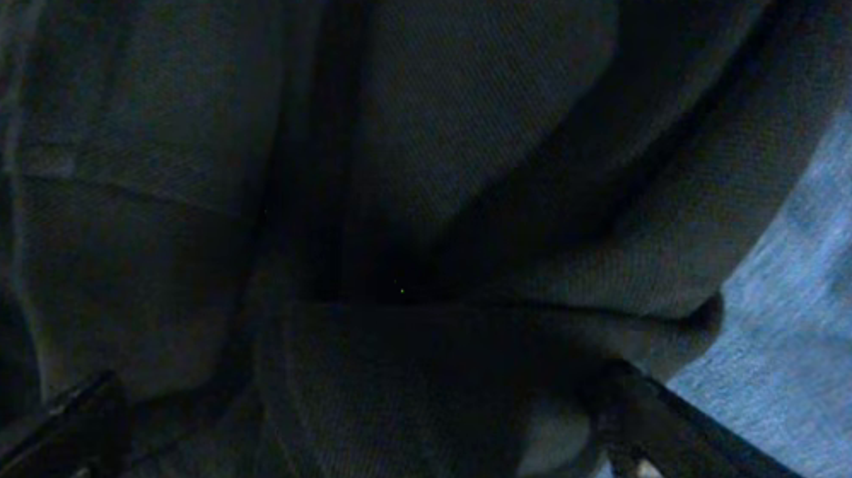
What would it take, sideways and vertically, for the arm to point at the black garment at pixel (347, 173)? Answer in a sentence.
Answer: It needs 0.0 cm to the right and 2.9 cm up.
Quick check: fingertips to the black garment, along the approach axis, how far? Answer in a sentence.
Answer: That'd be 3.4 cm.
